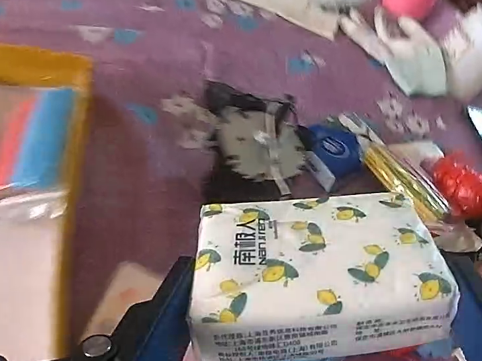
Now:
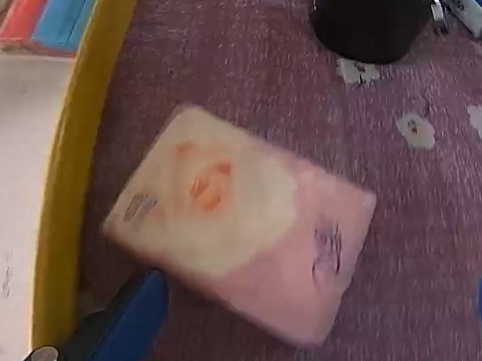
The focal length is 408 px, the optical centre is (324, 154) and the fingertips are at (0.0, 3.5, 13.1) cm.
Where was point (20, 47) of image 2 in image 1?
[3, 198]
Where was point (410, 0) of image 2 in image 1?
[268, 187]
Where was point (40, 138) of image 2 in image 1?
[39, 261]
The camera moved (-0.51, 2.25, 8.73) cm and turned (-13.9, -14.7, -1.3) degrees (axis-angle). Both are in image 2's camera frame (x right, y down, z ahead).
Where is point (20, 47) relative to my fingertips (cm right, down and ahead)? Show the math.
In image 1: (3, 198)
Lens distortion: too large to triangulate
Depth ≈ 14.3 cm
Right of the camera ≈ -13.8 cm
Down from the camera ≈ -4.9 cm
Offset = (right, down, depth) − fingertips = (-13.8, -4.9, 14.3) − (0.0, 3.5, 13.1) = (-13.8, -8.4, 1.2) cm
Between the fingers? no
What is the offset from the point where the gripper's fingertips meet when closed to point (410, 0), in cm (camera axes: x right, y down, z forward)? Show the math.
In image 1: (268, 187)
Lens distortion: too large to triangulate
Depth ≈ 15.6 cm
Right of the camera ≈ 3.5 cm
Down from the camera ≈ -6.3 cm
Offset = (right, down, depth) − fingertips = (3.5, -6.3, 15.6) − (0.0, 3.5, 13.1) = (3.5, -9.8, 2.5) cm
Between the fingers? no
